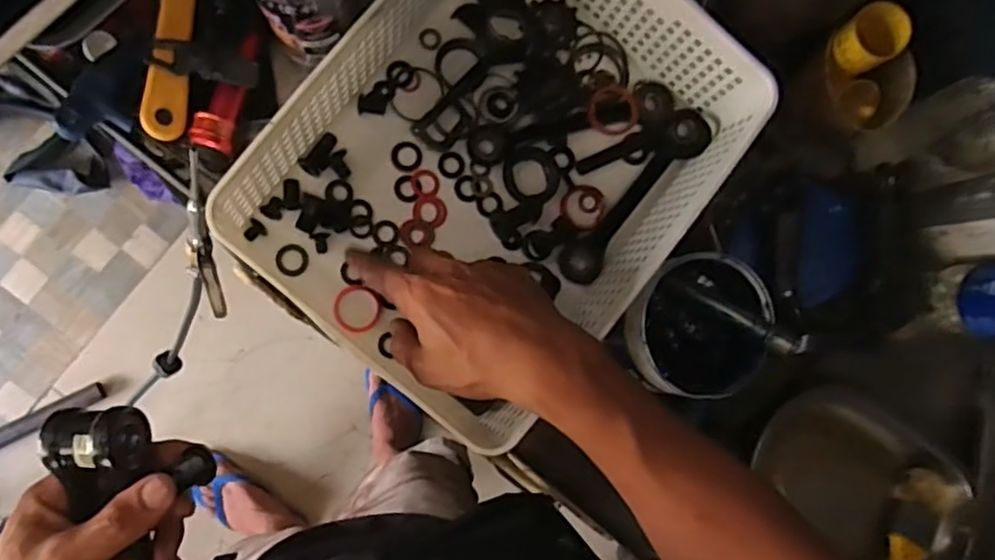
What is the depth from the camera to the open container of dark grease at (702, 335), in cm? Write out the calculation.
Edge pixels: (622, 323), (774, 322)
Actual size across the line of sight ~ 11.1 cm
Size in pixels = sqrt((774 - 622)**2 + (323 - 322)**2) = 152 px
Focal length ~ 660 px
Depth = focal length * actual size / size in pixels = 660 * 11.1 / 152 = 48.2 cm
